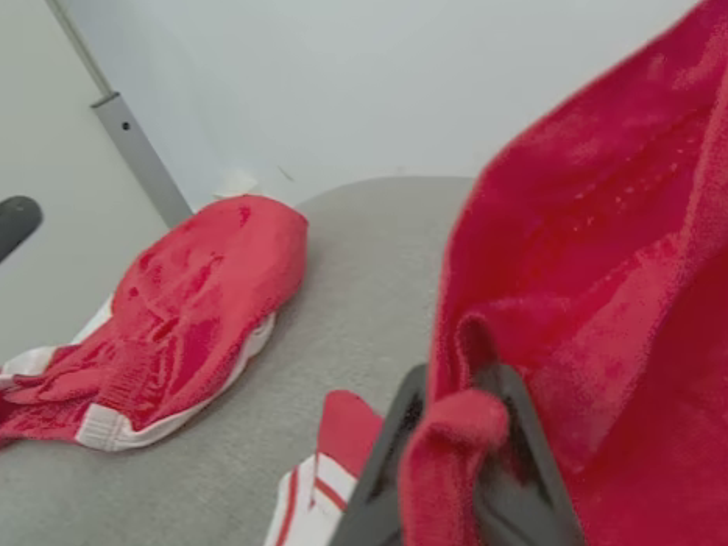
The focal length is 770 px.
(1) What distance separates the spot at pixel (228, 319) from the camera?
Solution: 40.1 cm.
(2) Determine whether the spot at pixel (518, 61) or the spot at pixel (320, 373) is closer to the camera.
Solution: The spot at pixel (320, 373).
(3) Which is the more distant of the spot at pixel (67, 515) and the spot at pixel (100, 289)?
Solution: The spot at pixel (100, 289).
